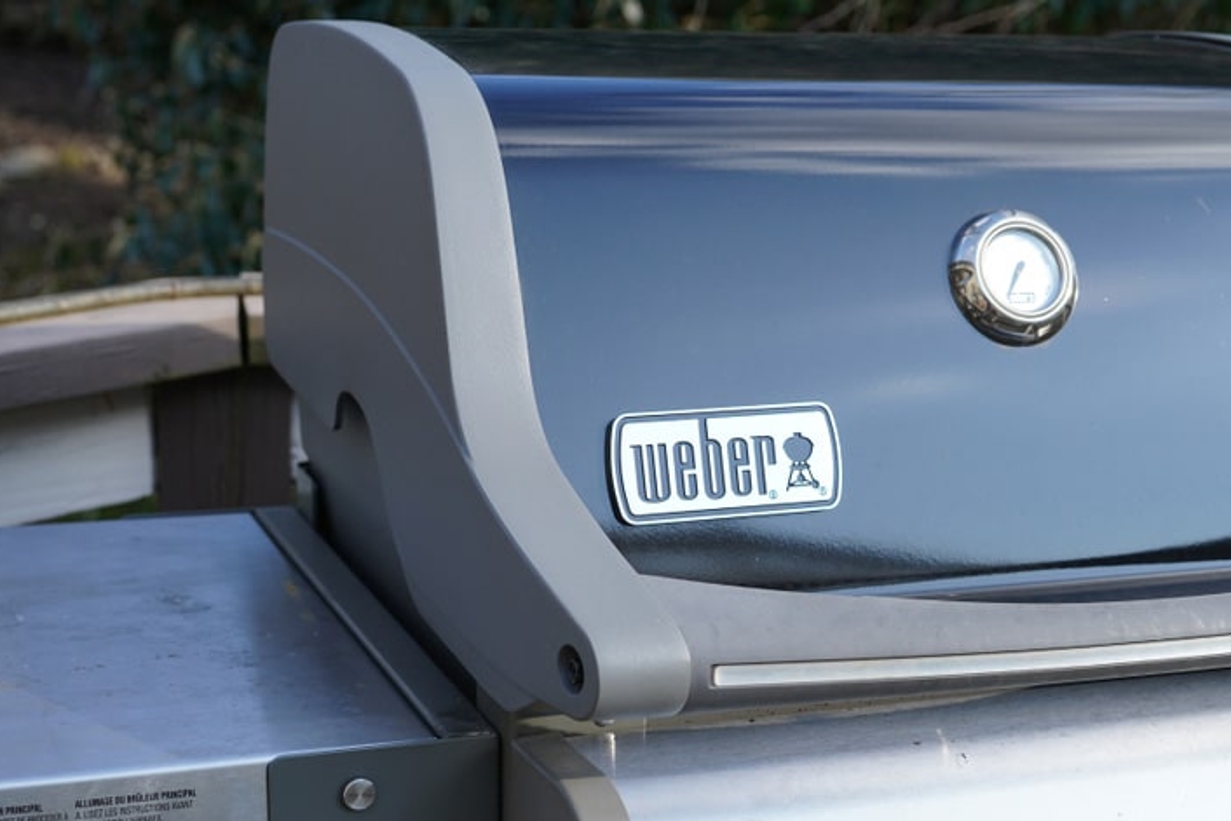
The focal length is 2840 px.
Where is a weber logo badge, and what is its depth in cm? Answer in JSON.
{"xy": [724, 462], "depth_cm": 142.7}
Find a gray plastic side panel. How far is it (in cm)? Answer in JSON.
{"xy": [443, 368], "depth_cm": 139.0}
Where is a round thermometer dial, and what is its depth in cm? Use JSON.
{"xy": [1012, 278], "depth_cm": 149.4}
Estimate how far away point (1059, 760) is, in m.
1.425
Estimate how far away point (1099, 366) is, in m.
1.514
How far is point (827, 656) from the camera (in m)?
1.361
